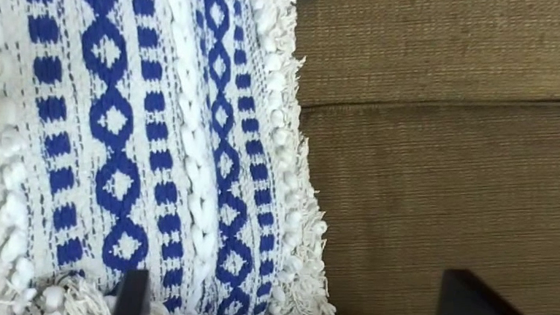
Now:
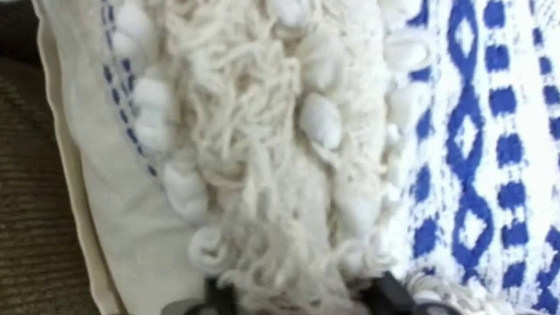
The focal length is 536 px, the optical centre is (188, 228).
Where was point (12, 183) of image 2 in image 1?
out of view
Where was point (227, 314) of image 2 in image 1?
on the gripper
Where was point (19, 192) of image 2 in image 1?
out of view
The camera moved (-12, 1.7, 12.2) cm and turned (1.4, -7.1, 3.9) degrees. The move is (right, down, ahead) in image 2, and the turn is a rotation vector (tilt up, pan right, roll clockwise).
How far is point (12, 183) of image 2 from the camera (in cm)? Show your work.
In image 1: out of view, so can't triangulate
Depth ~ 20.8 cm
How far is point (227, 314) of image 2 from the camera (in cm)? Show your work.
In image 1: it moves with the camera, so can't triangulate
Depth ~ 12.7 cm
